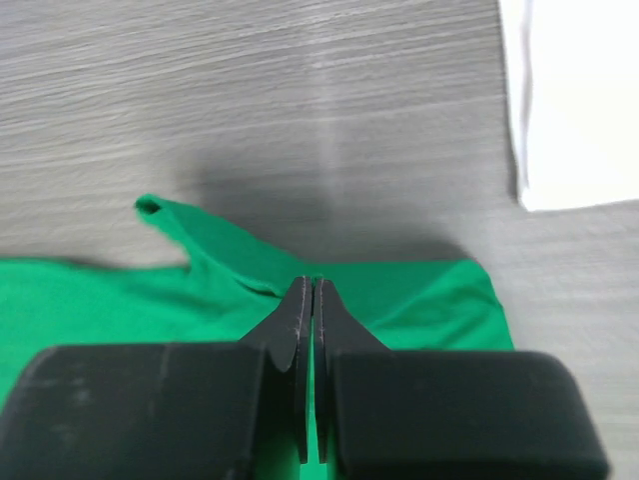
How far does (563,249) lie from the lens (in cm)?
24.3

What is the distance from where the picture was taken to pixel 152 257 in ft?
0.943

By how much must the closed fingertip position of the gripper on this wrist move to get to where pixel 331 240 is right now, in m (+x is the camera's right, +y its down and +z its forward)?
(0.010, -0.017, 0.114)

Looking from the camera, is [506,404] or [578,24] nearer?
[506,404]

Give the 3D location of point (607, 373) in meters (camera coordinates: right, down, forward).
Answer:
(0.189, 0.088, 0.256)

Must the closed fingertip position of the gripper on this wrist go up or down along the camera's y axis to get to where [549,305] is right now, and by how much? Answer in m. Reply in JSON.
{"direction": "down", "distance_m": 0.025}

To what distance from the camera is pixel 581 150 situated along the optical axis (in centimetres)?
21.9

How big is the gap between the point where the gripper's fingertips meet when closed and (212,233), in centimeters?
11.9

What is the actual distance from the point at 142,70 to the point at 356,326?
0.246 meters

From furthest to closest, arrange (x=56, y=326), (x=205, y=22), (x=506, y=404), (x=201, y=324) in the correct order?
(x=56, y=326)
(x=201, y=324)
(x=205, y=22)
(x=506, y=404)

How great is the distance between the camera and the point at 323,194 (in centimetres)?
25.8

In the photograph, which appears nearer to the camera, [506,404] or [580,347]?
[506,404]

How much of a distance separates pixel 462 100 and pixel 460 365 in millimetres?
231

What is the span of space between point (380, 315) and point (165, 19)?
0.764ft

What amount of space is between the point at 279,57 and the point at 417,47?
3.33 inches

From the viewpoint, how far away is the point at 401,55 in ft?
0.762

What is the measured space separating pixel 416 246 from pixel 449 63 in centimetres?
11.2

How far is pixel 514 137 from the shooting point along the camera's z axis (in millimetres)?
231

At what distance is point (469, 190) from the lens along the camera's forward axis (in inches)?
9.58

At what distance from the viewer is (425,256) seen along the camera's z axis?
0.256 meters

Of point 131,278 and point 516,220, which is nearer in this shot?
point 516,220

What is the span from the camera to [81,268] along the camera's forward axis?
11.75 inches

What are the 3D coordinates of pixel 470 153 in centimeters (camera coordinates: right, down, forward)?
(9.2, -5.3, 23.9)

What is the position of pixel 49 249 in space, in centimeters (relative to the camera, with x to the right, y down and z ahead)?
(-21.0, 0.8, 30.0)

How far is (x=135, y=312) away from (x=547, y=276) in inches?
11.53

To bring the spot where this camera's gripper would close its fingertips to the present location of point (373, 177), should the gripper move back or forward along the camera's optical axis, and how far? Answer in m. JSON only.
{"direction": "forward", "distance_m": 0.101}

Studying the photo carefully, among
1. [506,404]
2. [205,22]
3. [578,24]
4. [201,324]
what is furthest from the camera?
[201,324]
